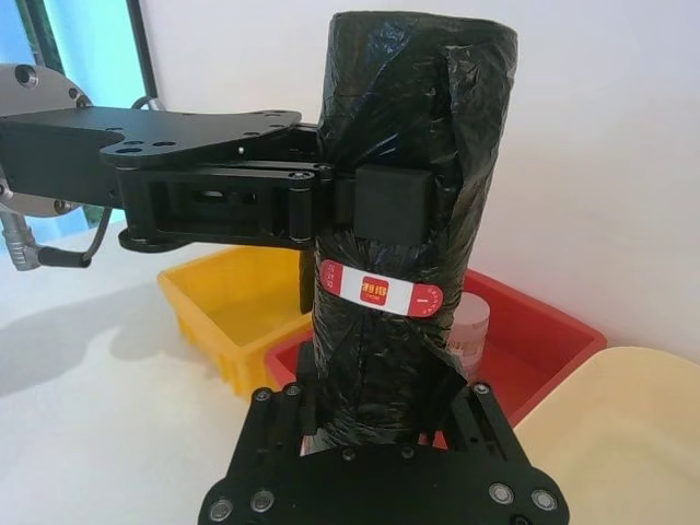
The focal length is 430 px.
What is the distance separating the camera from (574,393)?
1.070 feet

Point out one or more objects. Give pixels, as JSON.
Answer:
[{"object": "red-and-white label band", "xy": [385, 290]}]

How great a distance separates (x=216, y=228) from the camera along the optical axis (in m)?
0.109

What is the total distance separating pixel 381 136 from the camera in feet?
0.338

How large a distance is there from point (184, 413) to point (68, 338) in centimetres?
19.3

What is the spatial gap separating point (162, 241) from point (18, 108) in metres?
0.098

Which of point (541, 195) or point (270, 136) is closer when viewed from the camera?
point (270, 136)

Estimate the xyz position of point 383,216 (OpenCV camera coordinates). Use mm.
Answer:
(8, -12, 107)

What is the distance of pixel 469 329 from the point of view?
365 millimetres

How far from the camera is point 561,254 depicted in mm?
396

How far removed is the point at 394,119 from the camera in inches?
3.93

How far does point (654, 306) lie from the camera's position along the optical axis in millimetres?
355

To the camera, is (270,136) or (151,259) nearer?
(270,136)

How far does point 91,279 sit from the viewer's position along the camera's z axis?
57.6cm

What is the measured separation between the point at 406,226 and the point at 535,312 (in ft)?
1.120

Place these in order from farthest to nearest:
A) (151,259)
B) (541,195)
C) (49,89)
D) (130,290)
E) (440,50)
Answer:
(151,259)
(130,290)
(541,195)
(49,89)
(440,50)

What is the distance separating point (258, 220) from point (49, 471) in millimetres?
375

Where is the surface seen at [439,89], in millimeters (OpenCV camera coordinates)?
(19, -38, 94)
